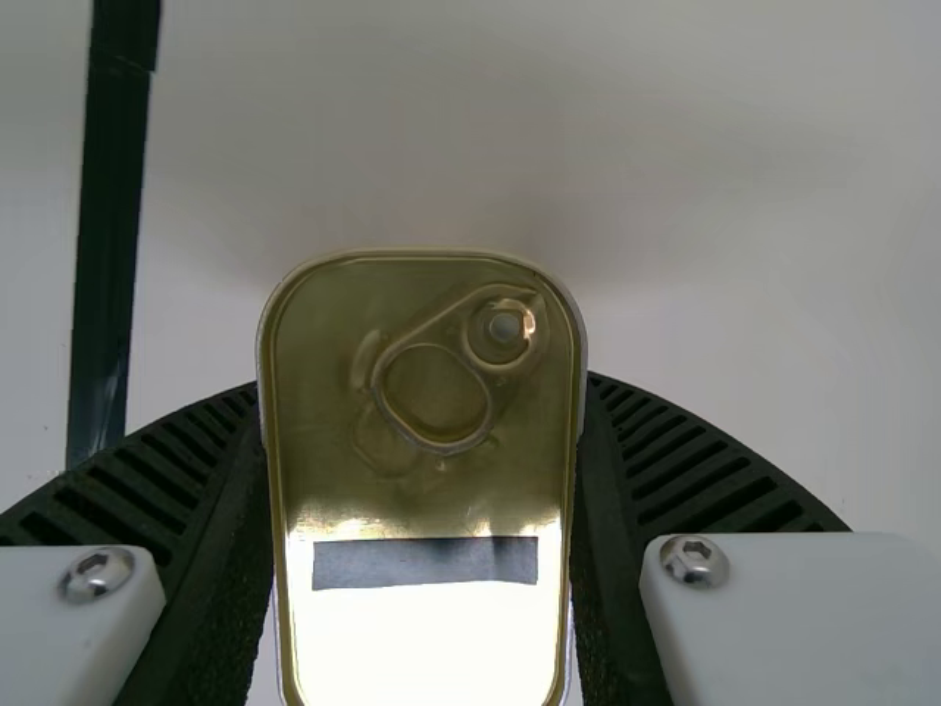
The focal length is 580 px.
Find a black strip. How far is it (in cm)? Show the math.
Pixel: (125, 28)
Endpoints: (79, 231), (136, 236)
Size in pixels = √((136 − 79)² + (236 − 231)²) = 57 px
True size ≈ 1.8 cm
Depth = focal length × true size ÷ size in pixels = 580 × 1.8 ÷ 57 = 18.3 cm
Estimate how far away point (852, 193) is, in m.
0.181
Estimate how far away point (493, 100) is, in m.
0.174
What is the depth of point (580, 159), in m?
0.177
